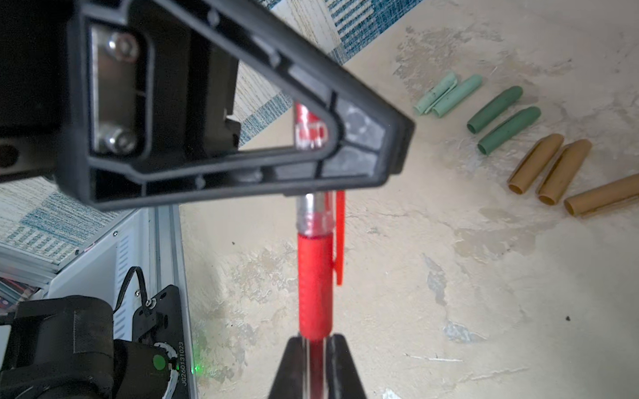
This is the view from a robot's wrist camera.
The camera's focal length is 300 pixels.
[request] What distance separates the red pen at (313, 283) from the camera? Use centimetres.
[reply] Around 9.0 centimetres.
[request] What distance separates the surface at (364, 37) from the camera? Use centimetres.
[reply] Around 51.4 centimetres.
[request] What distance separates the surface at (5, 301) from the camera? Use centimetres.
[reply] Around 52.6 centimetres.
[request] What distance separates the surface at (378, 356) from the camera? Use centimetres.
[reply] Around 25.2 centimetres.
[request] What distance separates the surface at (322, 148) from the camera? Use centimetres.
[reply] Around 6.6 centimetres.
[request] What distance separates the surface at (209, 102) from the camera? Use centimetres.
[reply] Around 9.1 centimetres.
